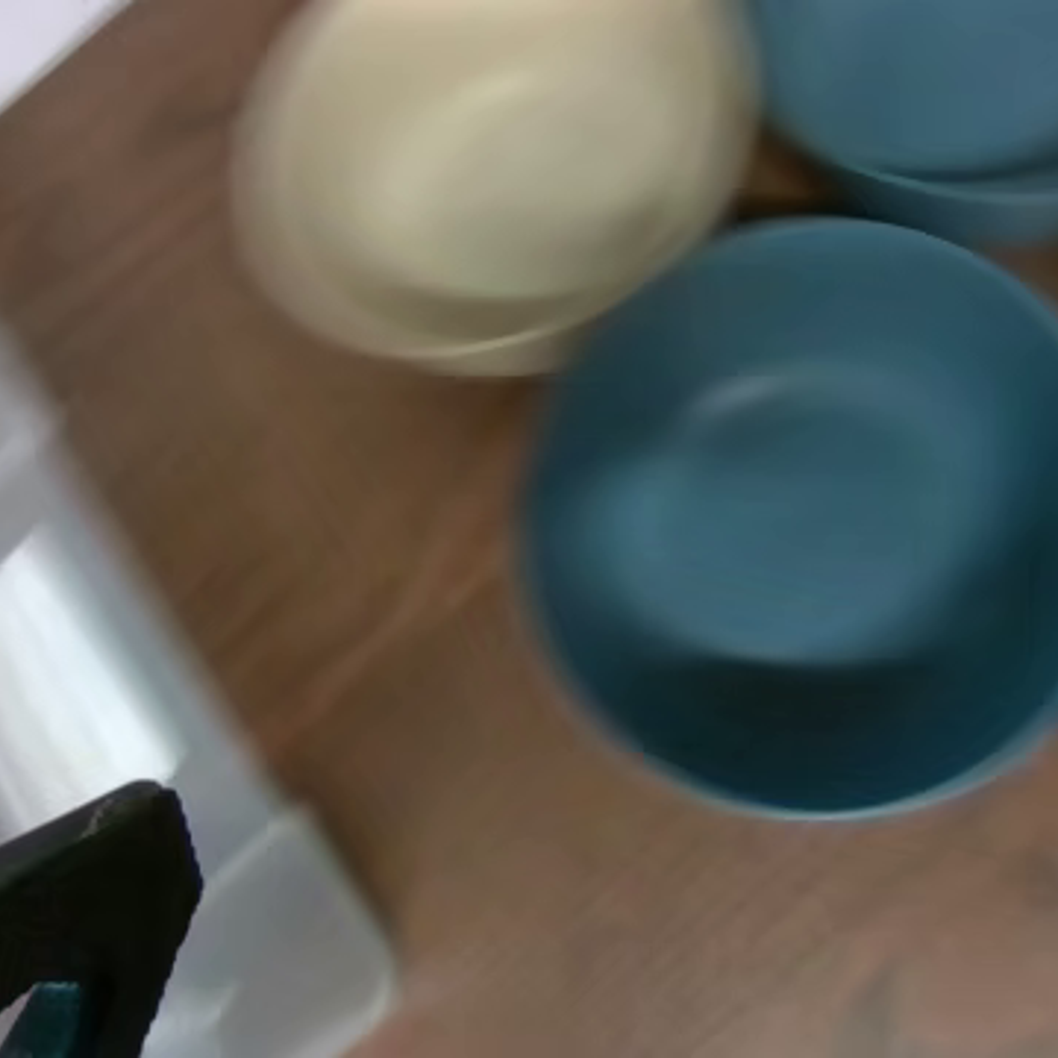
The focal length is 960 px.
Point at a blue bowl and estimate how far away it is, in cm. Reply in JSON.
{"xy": [836, 489], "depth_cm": 32.0}
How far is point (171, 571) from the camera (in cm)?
37.3
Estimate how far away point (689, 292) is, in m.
0.287
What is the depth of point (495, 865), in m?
0.319
